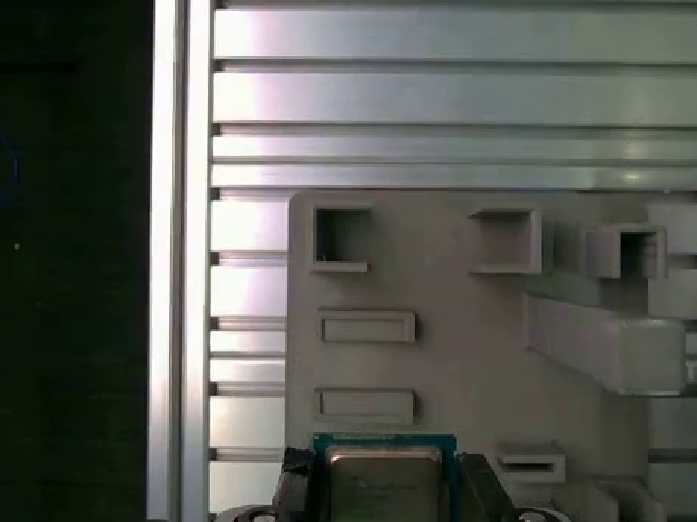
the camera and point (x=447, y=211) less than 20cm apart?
No.
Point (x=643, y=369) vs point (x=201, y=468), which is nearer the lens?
Point (x=643, y=369).
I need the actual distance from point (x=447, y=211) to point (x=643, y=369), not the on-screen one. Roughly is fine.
16cm.
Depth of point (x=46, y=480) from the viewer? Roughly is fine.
122cm.
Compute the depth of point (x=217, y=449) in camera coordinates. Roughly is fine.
37cm.
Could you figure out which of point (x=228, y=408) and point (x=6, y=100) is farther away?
Point (x=6, y=100).
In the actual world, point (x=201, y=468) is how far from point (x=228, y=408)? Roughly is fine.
4cm.
